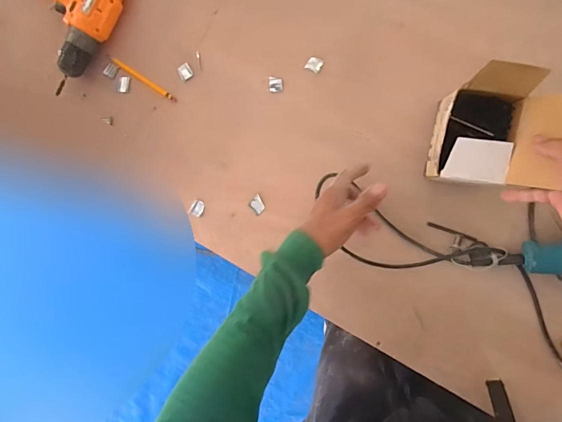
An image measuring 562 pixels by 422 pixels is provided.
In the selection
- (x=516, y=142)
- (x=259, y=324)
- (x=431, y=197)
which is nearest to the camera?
(x=259, y=324)

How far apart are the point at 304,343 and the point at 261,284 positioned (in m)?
1.038

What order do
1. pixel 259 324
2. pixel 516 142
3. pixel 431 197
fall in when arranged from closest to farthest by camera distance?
pixel 259 324
pixel 516 142
pixel 431 197

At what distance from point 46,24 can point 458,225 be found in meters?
0.760

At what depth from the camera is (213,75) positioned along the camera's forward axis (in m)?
0.613

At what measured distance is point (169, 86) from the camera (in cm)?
61.4

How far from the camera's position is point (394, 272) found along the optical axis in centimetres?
59.8

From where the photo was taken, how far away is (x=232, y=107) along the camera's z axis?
61.2cm

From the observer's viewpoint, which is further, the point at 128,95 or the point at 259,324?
the point at 128,95

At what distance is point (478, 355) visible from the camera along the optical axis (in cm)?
59.8

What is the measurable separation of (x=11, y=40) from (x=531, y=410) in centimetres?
104.1

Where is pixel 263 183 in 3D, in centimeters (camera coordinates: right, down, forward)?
(-2.9, -4.6, 61.8)

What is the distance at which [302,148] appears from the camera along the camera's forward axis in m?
0.606

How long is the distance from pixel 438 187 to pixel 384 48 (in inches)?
9.08

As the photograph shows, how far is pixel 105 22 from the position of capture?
58.2 cm

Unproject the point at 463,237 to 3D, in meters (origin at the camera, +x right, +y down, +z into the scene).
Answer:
(0.287, 0.041, 0.588)

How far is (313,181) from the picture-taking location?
608 millimetres

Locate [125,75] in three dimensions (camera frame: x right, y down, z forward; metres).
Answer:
(-0.258, -0.226, 0.622)

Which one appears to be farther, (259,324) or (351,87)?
(351,87)

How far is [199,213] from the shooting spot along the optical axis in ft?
2.065

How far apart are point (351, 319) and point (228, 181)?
30.6 centimetres

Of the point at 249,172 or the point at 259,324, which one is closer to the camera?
the point at 259,324

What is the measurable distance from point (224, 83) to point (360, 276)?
382mm
